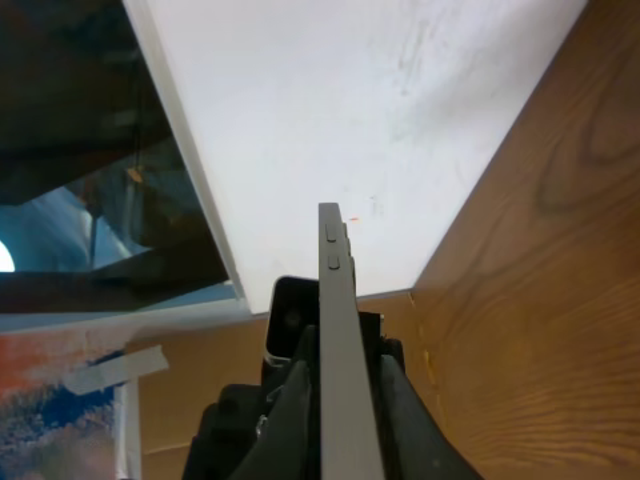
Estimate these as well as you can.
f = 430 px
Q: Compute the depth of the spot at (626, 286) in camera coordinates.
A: Approximately 35.4 cm
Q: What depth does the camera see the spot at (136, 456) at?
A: Approximately 78.4 cm
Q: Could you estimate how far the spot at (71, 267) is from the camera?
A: Approximately 72.6 cm
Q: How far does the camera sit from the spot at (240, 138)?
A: Approximately 44.1 cm
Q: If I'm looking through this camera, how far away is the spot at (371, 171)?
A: Approximately 52.3 cm
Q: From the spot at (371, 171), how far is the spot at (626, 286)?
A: Approximately 28.7 cm
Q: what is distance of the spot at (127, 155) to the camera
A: Approximately 50.7 cm
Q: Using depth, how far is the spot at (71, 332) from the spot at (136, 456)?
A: Approximately 27.8 cm
